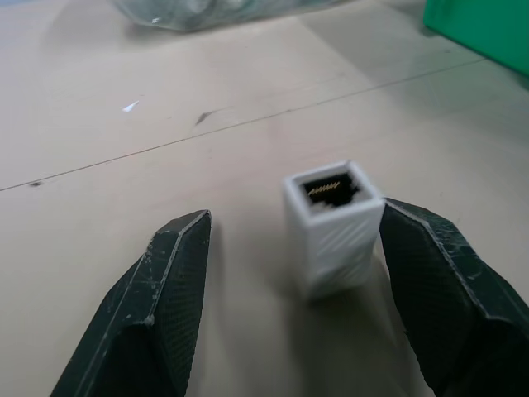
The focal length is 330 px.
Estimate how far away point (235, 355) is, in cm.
8.6
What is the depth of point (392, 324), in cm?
8.5
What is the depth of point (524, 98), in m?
0.156
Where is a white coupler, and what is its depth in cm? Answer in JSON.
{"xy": [332, 226], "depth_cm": 7.5}
